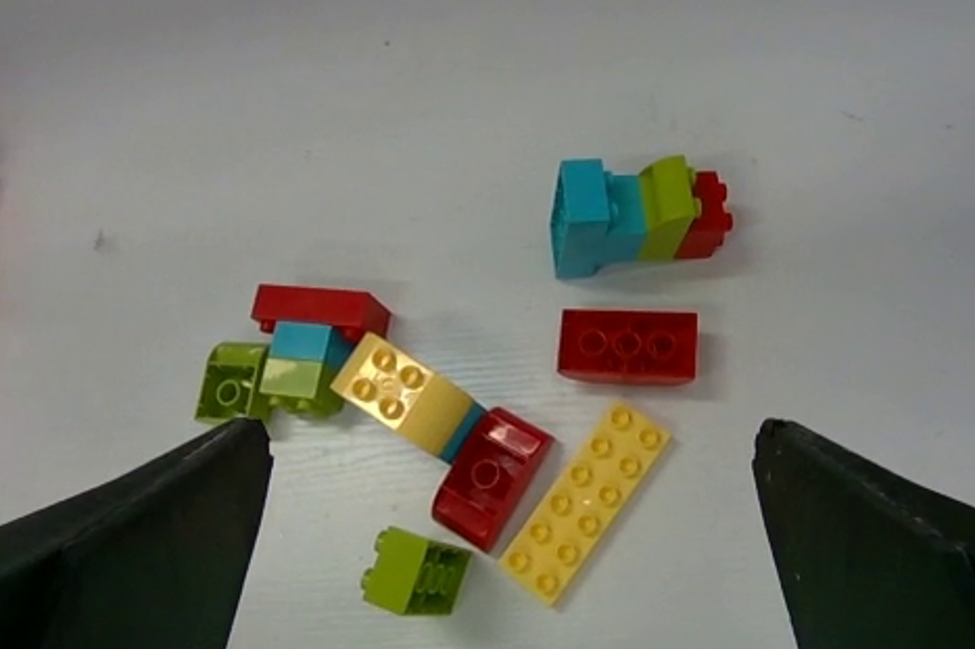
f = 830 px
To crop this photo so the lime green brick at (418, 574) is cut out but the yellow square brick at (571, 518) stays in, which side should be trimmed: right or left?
Left

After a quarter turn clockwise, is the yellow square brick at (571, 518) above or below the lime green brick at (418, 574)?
Below

